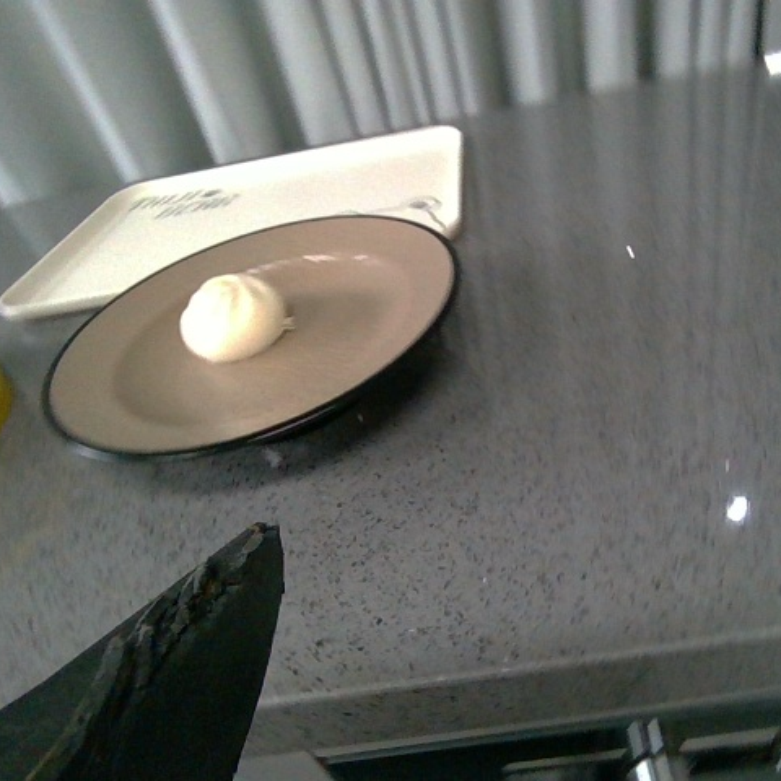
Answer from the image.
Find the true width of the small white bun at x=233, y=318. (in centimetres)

About 5.8 centimetres.

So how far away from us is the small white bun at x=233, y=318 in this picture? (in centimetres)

About 34.7 centimetres.

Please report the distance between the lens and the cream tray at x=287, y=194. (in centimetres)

About 62.2 centimetres.

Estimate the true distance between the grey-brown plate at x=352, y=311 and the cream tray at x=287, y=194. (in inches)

About 11.9 inches.

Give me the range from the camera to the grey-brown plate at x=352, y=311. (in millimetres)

About 383 millimetres.

